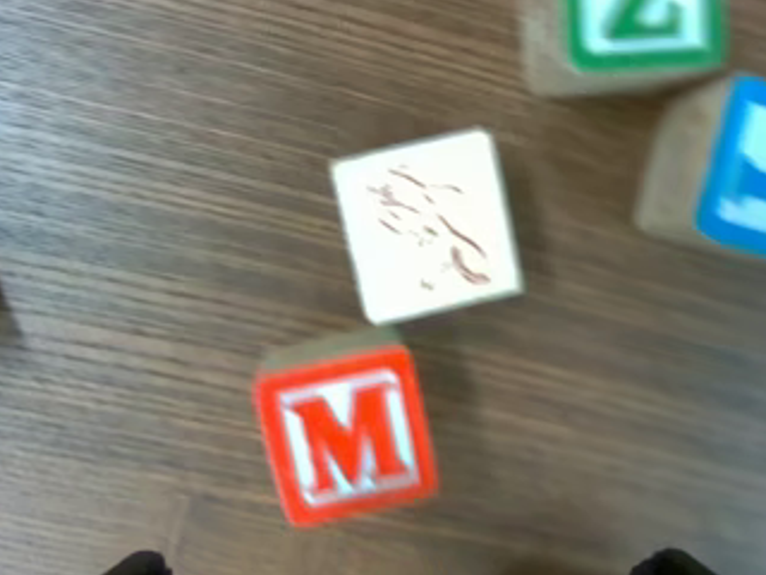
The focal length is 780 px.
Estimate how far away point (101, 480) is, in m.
0.176
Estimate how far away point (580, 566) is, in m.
0.188
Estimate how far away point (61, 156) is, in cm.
16.6
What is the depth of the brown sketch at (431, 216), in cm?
14.9
